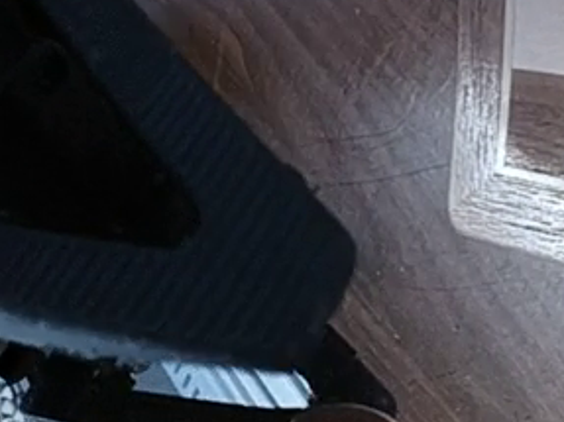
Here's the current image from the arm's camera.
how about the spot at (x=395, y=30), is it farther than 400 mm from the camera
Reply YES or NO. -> NO
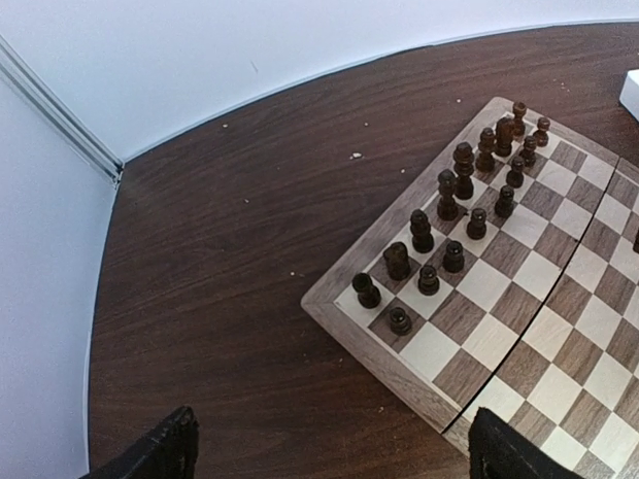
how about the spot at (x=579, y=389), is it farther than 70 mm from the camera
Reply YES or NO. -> YES
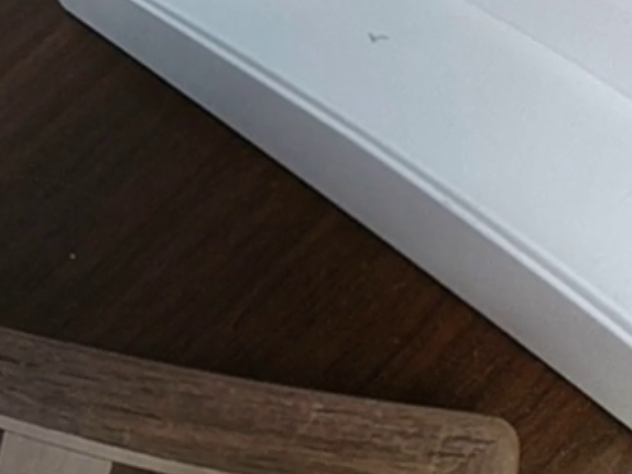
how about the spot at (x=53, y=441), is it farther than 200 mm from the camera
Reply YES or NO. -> NO
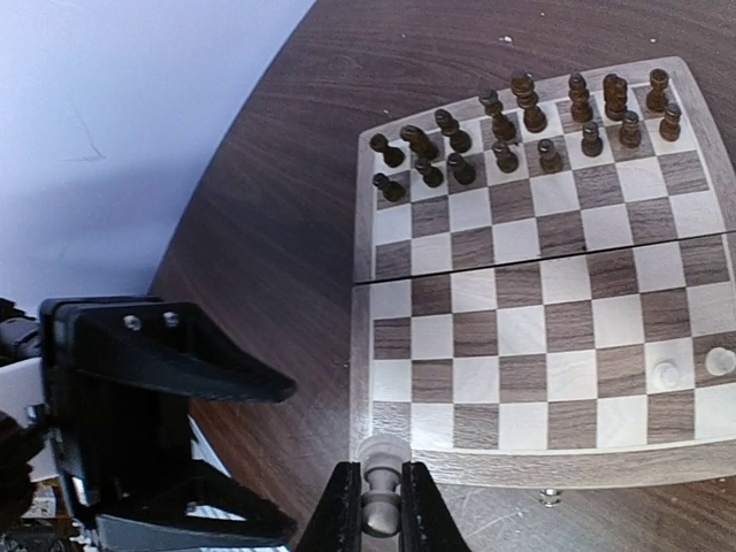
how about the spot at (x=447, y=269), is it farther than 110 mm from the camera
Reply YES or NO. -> YES
